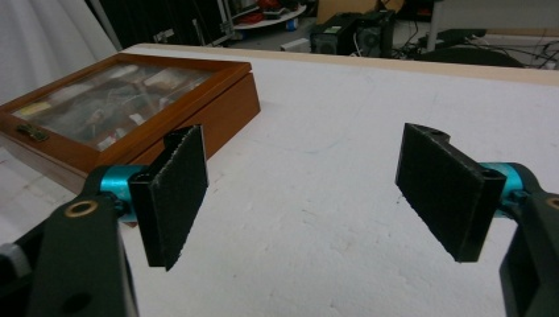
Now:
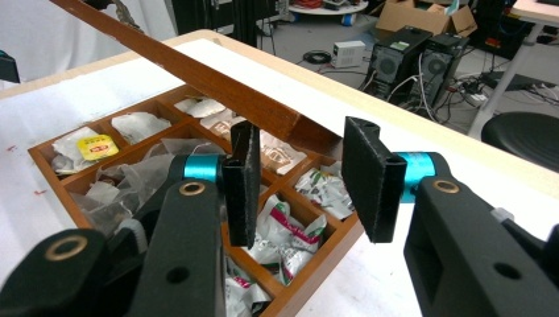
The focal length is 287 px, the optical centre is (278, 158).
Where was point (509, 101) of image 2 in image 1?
hidden
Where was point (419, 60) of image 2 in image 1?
[354, 38]
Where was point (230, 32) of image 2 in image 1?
hidden
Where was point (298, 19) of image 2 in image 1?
[246, 35]
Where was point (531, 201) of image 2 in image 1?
[382, 75]
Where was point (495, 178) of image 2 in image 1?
[359, 70]
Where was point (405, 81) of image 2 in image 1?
hidden
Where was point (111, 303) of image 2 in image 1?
on the gripper
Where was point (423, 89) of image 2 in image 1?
hidden
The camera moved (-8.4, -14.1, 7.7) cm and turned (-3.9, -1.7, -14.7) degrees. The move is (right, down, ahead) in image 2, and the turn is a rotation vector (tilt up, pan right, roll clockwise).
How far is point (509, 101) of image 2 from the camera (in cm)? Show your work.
Match in image 1: hidden, so can't triangulate
Estimated depth ~ 171.5 cm
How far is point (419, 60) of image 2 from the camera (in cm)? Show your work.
Match in image 1: (354, 38)
Lens distortion: small
With the camera's turn undone = (354, 38) rotated by (3.9, 1.7, 14.7) degrees = (397, 39)
Shift in x = 397 - 419 = -22 px
Pixels from centre = 397 - 278 = 119 px
Depth = (focal length * move right - pixels from centre * move ahead) / shift = (287 * (-8.4) - 119 * 7.7) / (-22) = (-2410.8 - 916.3) / (-22) = -3327.1 / (-22) = 151.2 cm
